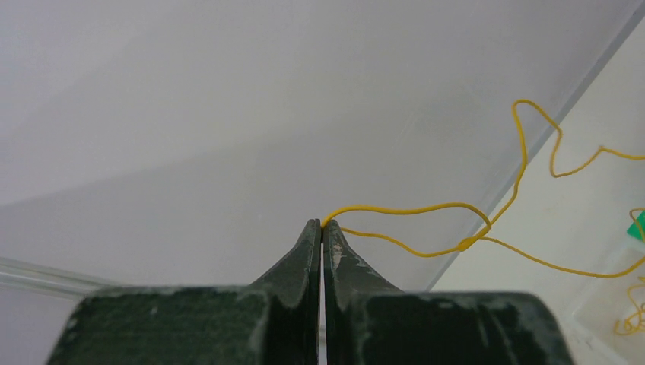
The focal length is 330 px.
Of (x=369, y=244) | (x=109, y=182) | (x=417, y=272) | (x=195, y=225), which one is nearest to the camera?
(x=109, y=182)

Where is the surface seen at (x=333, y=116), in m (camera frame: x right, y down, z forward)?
(0.009, -0.105, 0.519)

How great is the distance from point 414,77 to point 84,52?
0.46 m

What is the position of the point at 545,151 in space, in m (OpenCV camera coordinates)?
(0.375, -0.055, 0.561)

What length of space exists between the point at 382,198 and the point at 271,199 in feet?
0.66

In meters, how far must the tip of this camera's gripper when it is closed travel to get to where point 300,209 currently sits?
0.44

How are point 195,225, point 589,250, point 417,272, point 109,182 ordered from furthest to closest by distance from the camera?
point 417,272 > point 195,225 > point 109,182 > point 589,250

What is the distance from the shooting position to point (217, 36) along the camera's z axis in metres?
0.44

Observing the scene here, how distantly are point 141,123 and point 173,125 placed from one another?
0.04m

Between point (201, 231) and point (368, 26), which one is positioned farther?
point (201, 231)

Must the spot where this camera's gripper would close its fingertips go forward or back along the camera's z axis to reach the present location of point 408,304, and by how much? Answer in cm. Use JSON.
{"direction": "back", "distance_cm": 11.7}

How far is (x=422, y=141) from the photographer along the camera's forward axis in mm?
561

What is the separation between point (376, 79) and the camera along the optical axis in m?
0.50

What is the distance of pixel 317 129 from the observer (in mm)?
524

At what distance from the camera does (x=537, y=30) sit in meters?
0.51

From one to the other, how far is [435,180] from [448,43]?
0.764 ft

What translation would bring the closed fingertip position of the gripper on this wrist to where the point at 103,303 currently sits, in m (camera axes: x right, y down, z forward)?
(-0.020, -0.007, -0.117)

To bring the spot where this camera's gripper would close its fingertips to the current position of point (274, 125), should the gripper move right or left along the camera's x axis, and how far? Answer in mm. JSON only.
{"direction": "left", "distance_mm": 80}

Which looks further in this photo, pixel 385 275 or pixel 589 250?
pixel 385 275

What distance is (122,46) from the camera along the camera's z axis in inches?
16.97

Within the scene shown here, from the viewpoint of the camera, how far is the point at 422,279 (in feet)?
2.31

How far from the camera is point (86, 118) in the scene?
0.46 metres

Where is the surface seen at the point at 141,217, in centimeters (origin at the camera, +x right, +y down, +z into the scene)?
(-31.1, 5.7, 54.4)

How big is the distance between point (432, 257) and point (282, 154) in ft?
1.25

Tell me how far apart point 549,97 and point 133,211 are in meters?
0.73

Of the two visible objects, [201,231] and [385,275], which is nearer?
[201,231]

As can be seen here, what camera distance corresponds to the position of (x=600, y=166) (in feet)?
1.56
